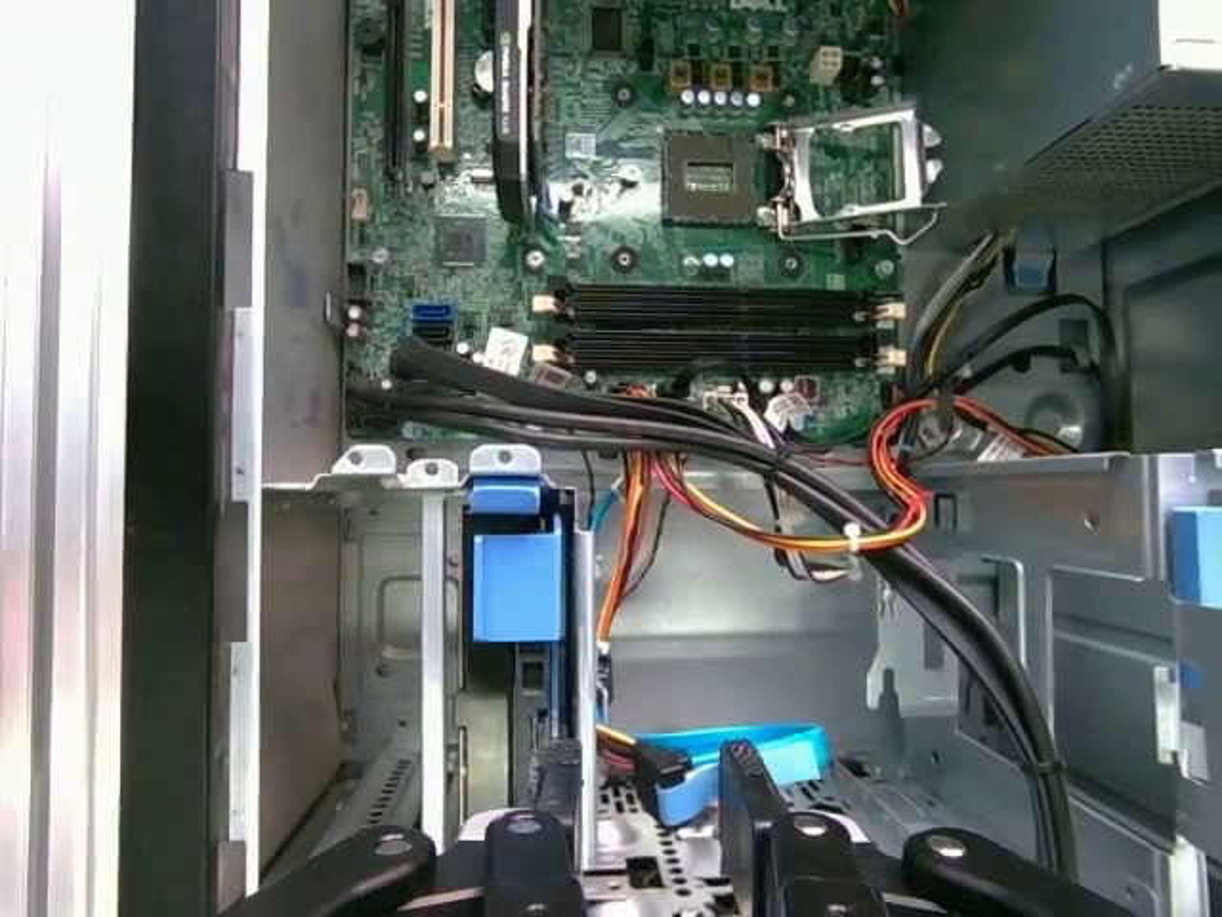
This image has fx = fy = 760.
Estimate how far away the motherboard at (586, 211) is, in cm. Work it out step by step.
Physical size ≈ 23.3 cm
Edge pixels: (350, 204), (882, 221)
Size in pixels = √((882 − 350)² + (221 − 204)²) = 532 px
Depth = focal length × physical size / size in pixels = 760 × 23.3 / 532 = 33.3 cm
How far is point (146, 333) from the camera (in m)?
0.16
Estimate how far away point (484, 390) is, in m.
0.26
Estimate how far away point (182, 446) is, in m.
0.16
